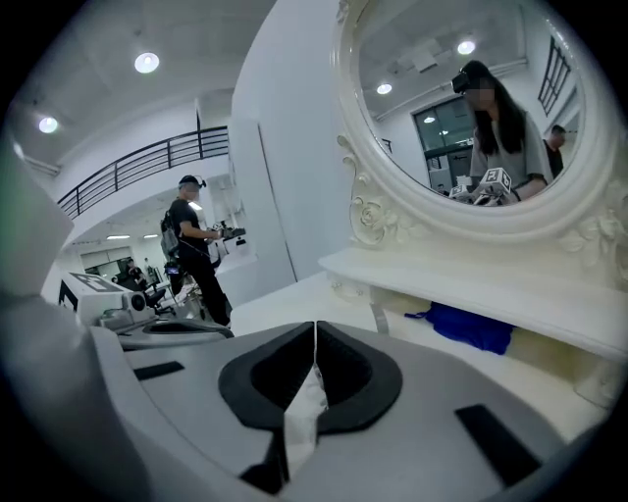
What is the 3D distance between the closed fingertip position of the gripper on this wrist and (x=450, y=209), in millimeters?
274

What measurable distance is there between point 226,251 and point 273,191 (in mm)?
1863

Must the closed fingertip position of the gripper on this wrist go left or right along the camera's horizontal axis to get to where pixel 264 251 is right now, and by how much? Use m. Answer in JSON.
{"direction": "left", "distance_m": 0.412}

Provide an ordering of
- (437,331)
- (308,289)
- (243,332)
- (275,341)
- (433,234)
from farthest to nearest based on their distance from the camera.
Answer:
1. (308,289)
2. (243,332)
3. (433,234)
4. (437,331)
5. (275,341)

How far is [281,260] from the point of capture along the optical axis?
1.239 meters

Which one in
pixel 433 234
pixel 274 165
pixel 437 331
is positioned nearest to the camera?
pixel 437 331

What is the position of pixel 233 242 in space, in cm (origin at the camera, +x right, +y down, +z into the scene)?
(-142.4, -12.6, 235.1)

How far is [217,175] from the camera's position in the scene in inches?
104.94

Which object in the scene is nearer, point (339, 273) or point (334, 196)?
point (339, 273)

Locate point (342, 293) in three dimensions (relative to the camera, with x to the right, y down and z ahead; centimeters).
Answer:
(6.6, 10.7, 35.2)

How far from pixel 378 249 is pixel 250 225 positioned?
1006 mm

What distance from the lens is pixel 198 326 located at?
4.32 inches

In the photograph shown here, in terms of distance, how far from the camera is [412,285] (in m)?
0.198

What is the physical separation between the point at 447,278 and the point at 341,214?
347 mm

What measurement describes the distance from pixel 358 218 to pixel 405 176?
16.6 centimetres

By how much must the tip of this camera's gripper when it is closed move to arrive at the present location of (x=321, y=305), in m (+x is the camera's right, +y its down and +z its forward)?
(0.021, 0.090, 0.261)

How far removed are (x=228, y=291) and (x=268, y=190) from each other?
0.864 metres

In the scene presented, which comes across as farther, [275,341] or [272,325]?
[272,325]

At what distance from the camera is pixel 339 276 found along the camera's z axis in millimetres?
346

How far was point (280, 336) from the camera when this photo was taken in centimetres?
7.9

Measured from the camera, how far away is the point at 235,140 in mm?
930

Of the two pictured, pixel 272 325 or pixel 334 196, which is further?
pixel 334 196

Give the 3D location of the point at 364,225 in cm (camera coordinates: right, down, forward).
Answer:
(12.8, -6.3, 37.8)

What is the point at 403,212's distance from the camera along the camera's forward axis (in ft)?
0.909

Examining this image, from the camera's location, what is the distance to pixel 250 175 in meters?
1.035

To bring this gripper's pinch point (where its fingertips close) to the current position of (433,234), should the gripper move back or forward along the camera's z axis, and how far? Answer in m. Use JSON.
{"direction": "forward", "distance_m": 0.131}

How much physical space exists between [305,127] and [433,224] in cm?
53.5
